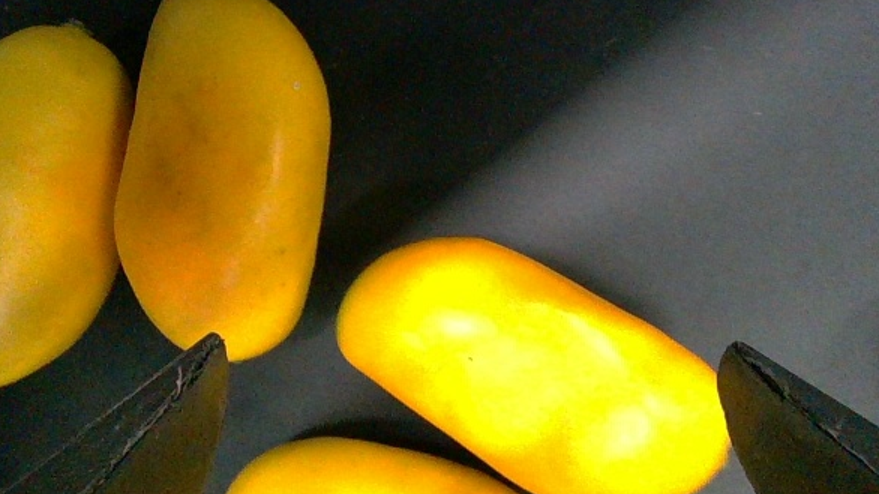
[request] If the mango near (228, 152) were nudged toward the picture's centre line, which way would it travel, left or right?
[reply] Right
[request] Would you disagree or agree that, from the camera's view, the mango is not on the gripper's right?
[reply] Agree
